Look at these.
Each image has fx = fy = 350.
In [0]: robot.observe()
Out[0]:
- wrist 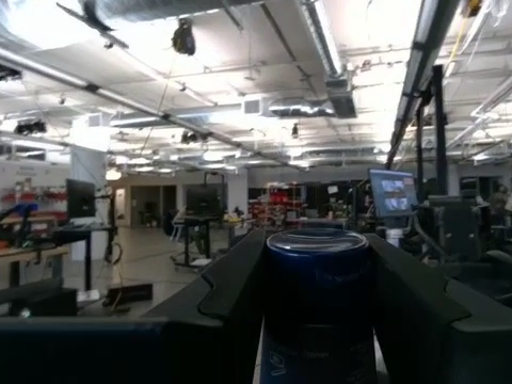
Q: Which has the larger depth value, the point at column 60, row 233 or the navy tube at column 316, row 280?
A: The point at column 60, row 233 is more distant.
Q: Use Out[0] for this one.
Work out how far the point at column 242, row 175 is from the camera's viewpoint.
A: The point at column 242, row 175 sits about 6.32 m away.
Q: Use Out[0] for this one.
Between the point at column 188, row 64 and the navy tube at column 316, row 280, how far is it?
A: Straight line: 4.59 m.
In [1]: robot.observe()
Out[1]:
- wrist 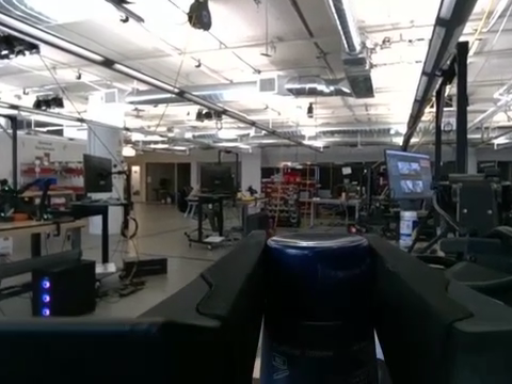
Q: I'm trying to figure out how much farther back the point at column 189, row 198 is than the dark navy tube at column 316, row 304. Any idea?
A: The gap is 6.23 m.
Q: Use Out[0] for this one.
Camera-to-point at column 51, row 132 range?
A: The point at column 51, row 132 sits about 5.73 m away.
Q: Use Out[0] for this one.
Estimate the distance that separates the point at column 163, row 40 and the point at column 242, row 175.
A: They're about 2.94 m apart.
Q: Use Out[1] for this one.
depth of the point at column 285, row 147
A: The depth is 6.19 m.
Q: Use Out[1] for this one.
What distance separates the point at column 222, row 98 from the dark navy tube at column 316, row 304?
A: Around 5.61 m.
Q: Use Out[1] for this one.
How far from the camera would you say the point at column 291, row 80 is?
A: About 4.96 m from the camera.
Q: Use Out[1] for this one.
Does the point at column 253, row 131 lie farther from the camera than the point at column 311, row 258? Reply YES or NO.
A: YES
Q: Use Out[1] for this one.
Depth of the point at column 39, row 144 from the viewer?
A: Roughly 5.25 m.
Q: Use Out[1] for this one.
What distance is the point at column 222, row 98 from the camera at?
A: It's roughly 5.46 m from the lens.
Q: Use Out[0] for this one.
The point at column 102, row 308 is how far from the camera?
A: It's roughly 4.24 m from the lens.
